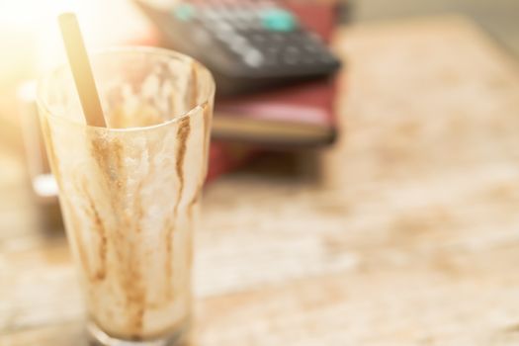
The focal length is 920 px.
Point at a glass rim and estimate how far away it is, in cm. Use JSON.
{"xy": [123, 49], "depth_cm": 46.2}
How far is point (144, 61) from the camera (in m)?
0.470
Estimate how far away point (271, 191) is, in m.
0.615
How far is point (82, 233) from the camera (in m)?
0.448
